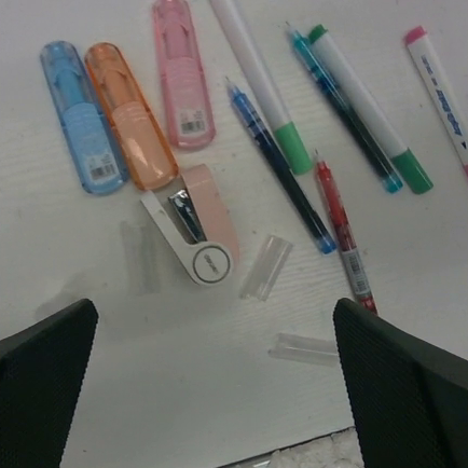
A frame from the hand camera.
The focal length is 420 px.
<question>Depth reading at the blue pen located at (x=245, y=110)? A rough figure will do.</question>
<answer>approx. 25 cm</answer>
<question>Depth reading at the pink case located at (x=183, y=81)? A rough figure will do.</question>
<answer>approx. 24 cm</answer>
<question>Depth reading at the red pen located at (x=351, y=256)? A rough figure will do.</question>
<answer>approx. 26 cm</answer>
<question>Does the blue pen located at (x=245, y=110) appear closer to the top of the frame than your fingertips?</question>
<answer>yes</answer>
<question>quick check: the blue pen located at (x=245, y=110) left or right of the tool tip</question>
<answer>right</answer>
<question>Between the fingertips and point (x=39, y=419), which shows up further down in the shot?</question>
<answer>point (x=39, y=419)</answer>
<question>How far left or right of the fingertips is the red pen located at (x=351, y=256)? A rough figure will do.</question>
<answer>right by 8 cm</answer>
